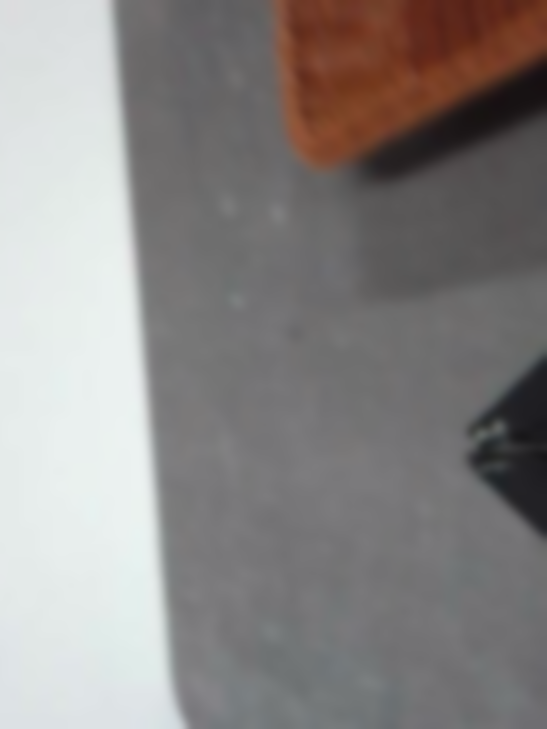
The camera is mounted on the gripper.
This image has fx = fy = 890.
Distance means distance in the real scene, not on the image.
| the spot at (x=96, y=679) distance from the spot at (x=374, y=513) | 0.376m. |
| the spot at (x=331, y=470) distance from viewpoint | 0.521m. |
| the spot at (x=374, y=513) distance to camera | 0.483m. |
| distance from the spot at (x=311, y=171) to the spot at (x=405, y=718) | 0.313m. |
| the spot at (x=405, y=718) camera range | 0.467m. |
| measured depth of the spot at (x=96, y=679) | 0.739m. |
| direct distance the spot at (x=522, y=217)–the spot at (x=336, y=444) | 0.188m. |
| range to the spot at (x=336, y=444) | 0.515m. |
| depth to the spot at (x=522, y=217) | 0.377m. |
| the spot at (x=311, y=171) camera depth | 0.523m. |
